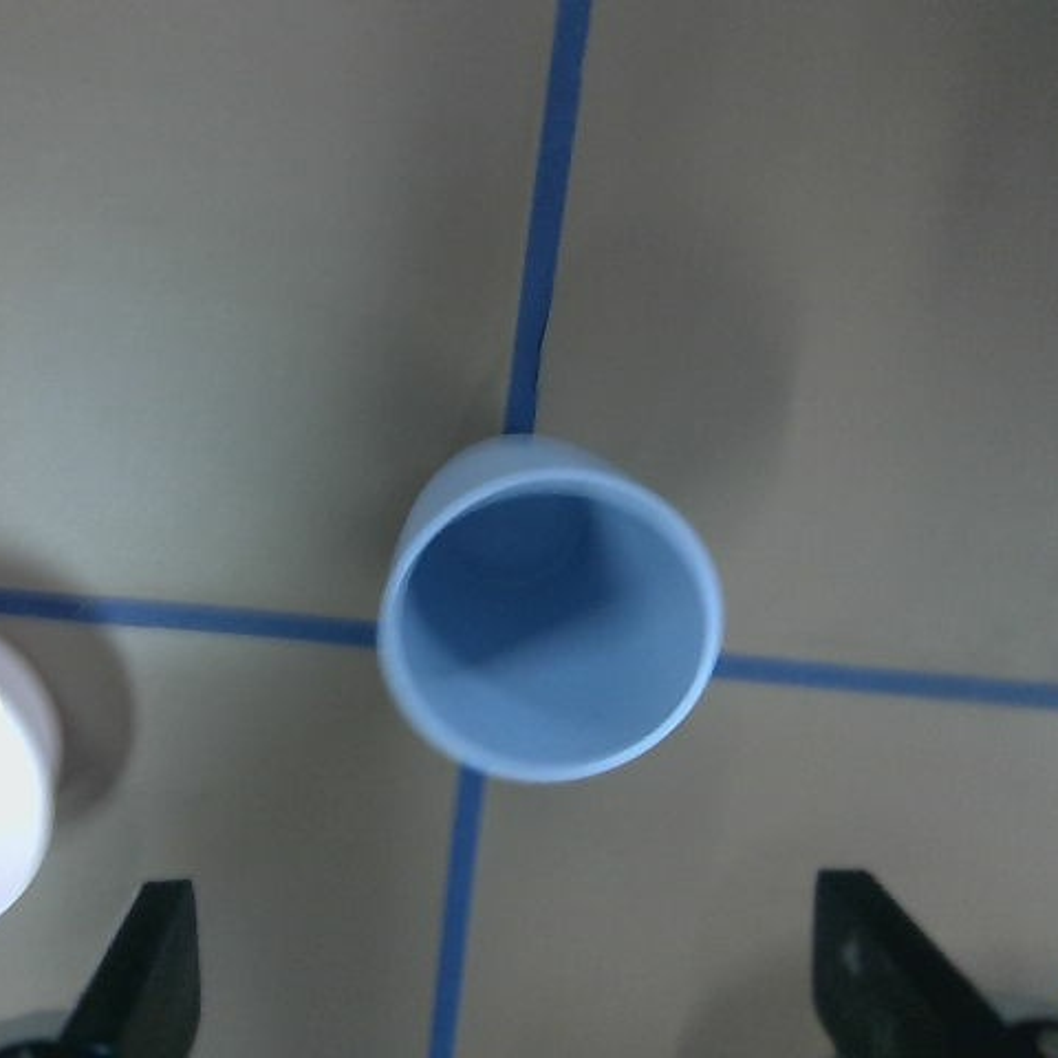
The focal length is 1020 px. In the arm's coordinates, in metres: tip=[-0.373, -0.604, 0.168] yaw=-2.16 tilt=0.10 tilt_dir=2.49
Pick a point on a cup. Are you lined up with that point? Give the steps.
Cup: at (552, 616)
Going straight down, the gripper lands at: (462, 590)
Gap right in the image: about 0.028 m
Gap up in the image: about -0.004 m
Image right, in the arm's axes = (cos(yaw), sin(yaw)) = (cos(-2.16), sin(-2.16)) = (-0.556, -0.831)
Image up, in the arm's axes = (-sin(yaw), cos(yaw)) = (0.831, -0.556)
Move = gap right * image right + gap up * image up = 0.028 * (-0.556, -0.831) + (-0.004) * (0.831, -0.556) = (-0.019, -0.021) m
New position = tip + move = (-0.373, -0.604) + (-0.019, -0.021) = (-0.392, -0.625) m
Length of the move = sqrt((-0.019)^2 + (-0.021)^2) = 0.028 m
Lined up (within 0.02 m)? 0.028 >= 0.02, so no
